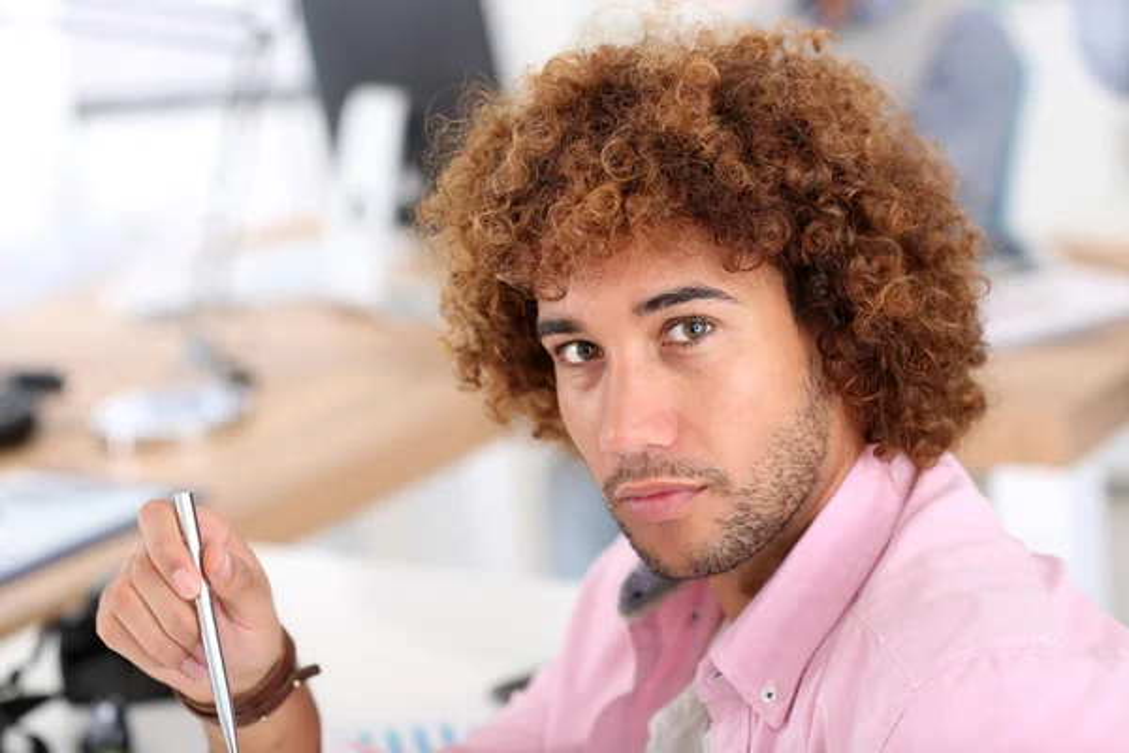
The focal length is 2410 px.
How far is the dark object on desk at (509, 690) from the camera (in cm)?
148.5
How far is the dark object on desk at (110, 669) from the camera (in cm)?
148.8
